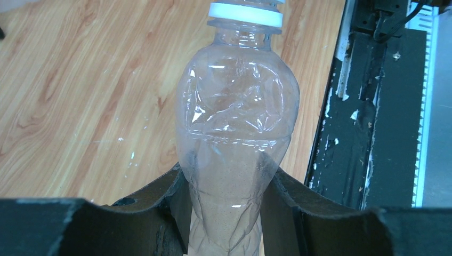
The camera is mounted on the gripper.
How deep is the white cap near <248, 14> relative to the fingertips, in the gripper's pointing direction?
1.4 cm
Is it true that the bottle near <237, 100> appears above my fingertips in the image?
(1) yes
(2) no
(1)
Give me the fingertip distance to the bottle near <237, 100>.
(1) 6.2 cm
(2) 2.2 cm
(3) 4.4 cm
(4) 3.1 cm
(1)
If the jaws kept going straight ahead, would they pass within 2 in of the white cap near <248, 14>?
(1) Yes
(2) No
(2)
